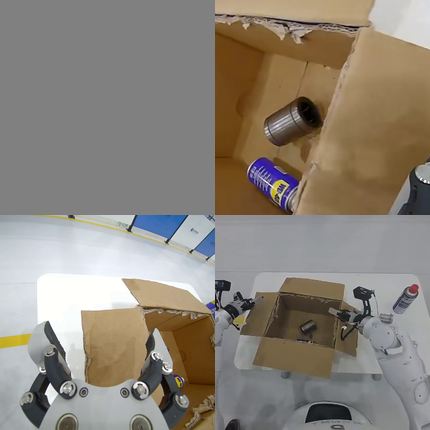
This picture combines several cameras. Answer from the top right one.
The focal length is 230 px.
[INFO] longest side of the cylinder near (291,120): 9 centimetres
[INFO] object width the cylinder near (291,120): 5 centimetres
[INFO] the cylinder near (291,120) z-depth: 32 centimetres
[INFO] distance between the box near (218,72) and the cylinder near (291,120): 16 centimetres
